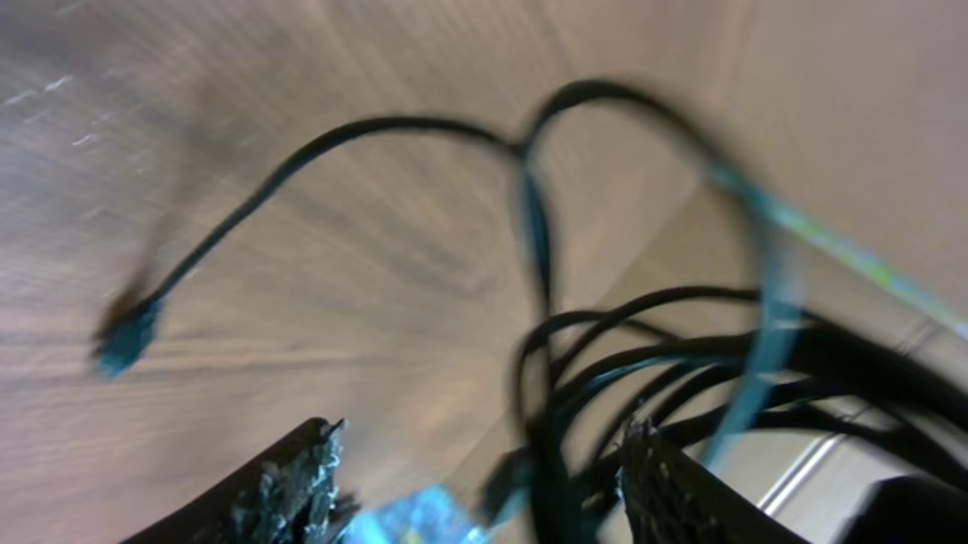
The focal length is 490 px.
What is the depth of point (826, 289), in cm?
86.4
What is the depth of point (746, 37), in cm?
59.7
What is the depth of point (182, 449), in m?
0.303
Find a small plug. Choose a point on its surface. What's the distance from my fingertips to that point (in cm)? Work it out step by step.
Where the fingertips would meet: pixel (480, 446), depth ≈ 9.5 cm
Small plug: pixel (126, 339), depth ≈ 22.2 cm
Forward = object depth - fingertip depth = 22.2 - 9.5 = 12.7 cm
Right of the fingertips ≈ -16.3 cm
Down from the fingertips ≈ -0.3 cm
Distance = sqrt(forward^2 + right^2 + down^2) = sqrt(12.7^2 + (-16.3)^2 + (-0.3)^2) = 20.7 cm
